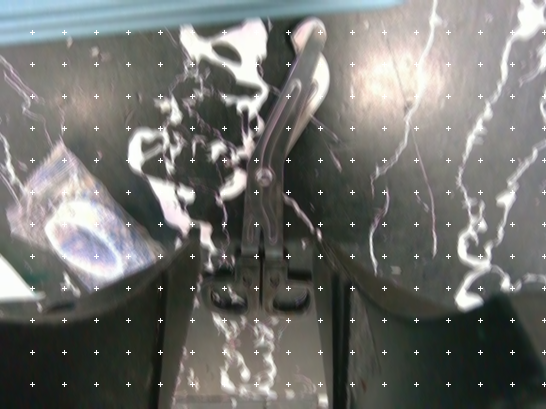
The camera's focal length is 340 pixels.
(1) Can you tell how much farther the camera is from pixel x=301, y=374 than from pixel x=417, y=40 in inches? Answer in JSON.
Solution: {"result_in": 4.9}
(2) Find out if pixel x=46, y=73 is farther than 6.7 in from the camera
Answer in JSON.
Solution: {"result": false}
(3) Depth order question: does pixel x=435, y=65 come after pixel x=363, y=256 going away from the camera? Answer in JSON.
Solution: {"result": false}
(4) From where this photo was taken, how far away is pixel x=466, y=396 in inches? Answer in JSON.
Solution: {"result_in": 1.7}
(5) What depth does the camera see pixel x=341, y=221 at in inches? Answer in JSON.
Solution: {"result_in": 5.9}
